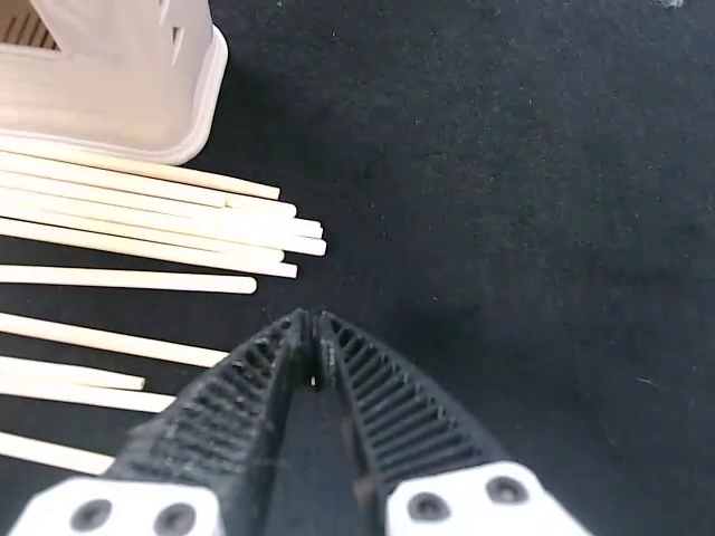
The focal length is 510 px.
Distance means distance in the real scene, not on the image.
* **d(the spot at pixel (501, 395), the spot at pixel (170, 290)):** 0.120 metres.
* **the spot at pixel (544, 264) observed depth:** 0.189 metres.
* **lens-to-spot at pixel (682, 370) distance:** 0.178 metres.
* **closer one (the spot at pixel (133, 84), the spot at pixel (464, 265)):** The spot at pixel (133, 84).
